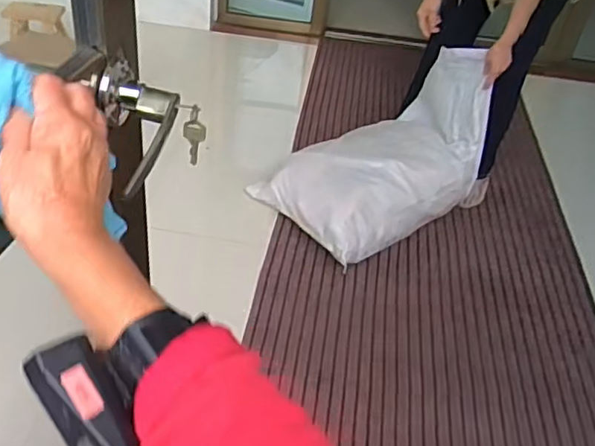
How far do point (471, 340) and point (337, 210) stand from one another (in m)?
0.531

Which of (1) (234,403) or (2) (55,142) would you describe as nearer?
(1) (234,403)

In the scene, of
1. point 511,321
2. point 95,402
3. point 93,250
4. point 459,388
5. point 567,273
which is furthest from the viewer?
point 567,273

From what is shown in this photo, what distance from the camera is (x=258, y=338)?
5.368 ft

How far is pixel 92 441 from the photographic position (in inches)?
11.34

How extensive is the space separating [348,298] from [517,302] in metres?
0.531

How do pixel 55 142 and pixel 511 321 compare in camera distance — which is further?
pixel 511 321

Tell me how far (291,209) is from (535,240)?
841mm

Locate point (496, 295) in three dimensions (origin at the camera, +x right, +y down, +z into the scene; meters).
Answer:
(0.612, 0.224, 1.883)

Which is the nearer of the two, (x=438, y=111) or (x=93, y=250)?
(x=93, y=250)

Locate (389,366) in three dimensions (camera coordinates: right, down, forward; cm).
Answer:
(24.7, 38.7, 161.0)

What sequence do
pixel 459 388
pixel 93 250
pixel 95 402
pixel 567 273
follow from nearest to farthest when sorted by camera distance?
pixel 95 402
pixel 93 250
pixel 459 388
pixel 567 273

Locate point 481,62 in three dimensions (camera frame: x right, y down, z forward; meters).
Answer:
(0.552, -0.484, 1.839)

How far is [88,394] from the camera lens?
294mm

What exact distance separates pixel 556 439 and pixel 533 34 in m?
1.145

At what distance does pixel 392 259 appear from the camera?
191.7cm

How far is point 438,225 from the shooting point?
6.786 feet

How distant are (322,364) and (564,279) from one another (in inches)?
35.19

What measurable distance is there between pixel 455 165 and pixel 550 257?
1.527ft

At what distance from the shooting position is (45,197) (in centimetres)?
34.5

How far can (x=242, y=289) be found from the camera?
1775 millimetres

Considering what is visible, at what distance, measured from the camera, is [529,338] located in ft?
5.762

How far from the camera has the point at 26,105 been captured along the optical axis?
36.9 centimetres
